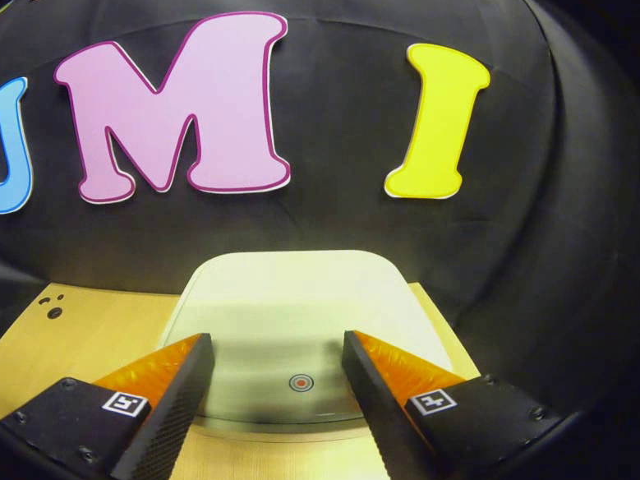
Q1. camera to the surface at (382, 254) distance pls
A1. 0.511 m

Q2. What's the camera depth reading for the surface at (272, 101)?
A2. 0.287 m

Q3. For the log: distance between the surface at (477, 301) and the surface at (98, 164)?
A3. 0.925 m

